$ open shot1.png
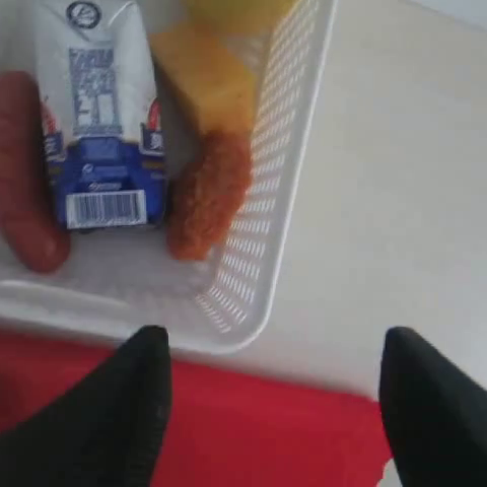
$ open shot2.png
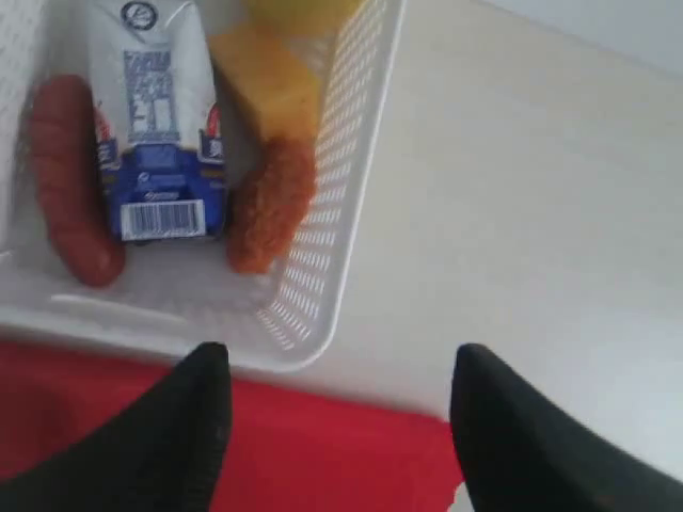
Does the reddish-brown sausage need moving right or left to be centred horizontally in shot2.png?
right
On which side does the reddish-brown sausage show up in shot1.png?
left
